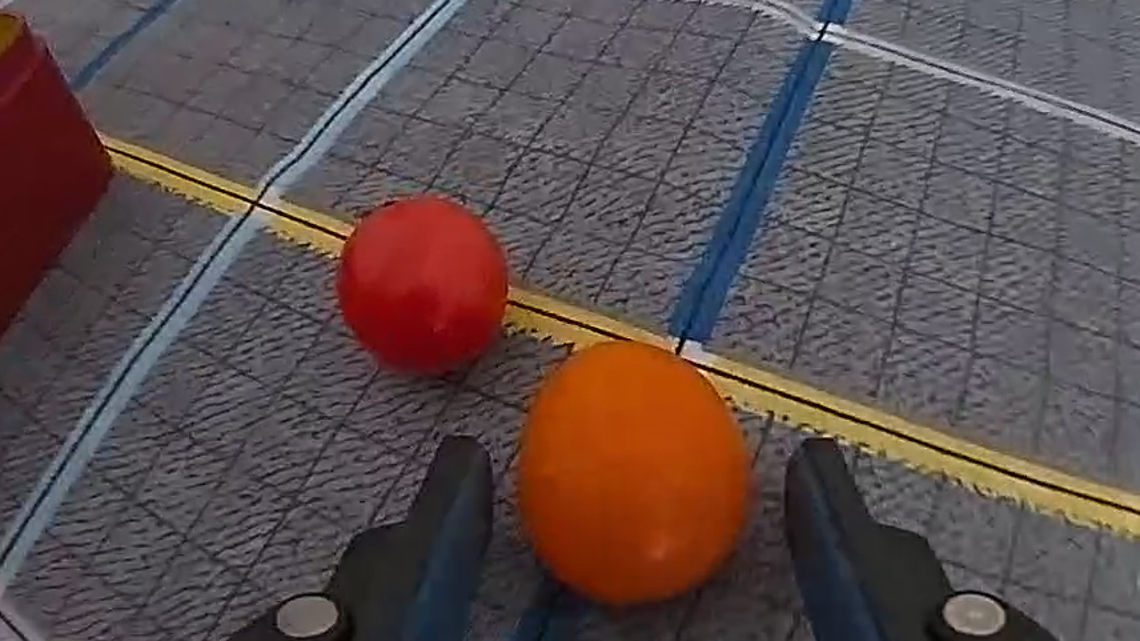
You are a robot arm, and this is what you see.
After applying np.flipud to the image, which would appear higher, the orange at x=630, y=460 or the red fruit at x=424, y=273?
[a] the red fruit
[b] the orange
[b] the orange
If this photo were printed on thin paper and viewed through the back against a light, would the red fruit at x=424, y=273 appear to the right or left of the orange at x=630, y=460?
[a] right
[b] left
[a] right
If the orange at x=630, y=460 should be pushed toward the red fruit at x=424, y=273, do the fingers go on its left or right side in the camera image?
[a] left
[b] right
[b] right
